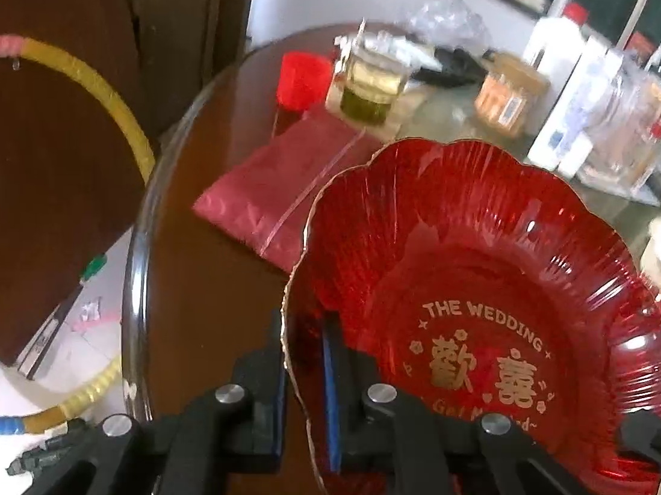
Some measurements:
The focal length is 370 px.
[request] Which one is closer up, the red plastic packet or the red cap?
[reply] The red plastic packet.
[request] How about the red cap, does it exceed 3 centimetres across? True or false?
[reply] True.
